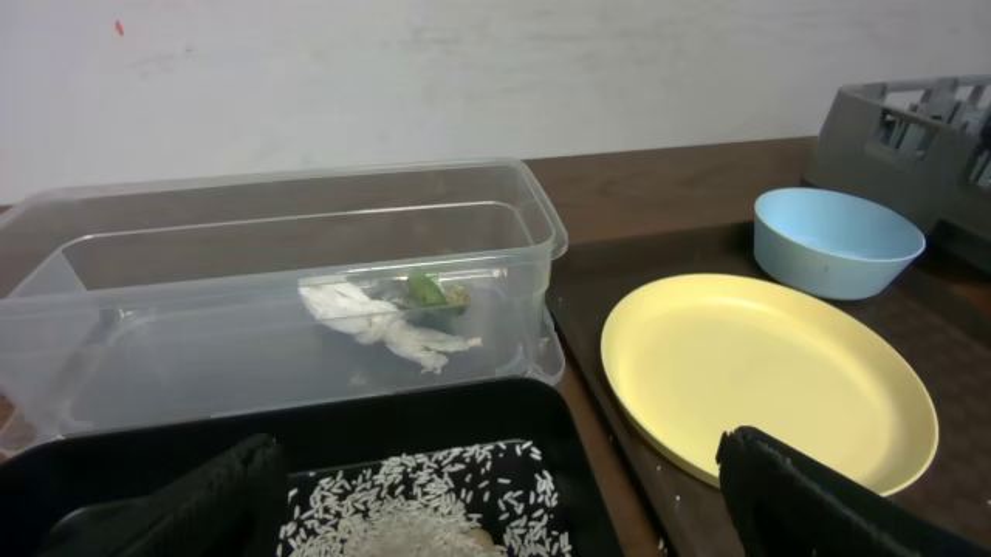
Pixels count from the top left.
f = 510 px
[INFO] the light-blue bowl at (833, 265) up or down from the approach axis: down
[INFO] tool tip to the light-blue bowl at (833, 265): 0.37 meters
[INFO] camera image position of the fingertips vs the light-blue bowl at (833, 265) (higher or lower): lower
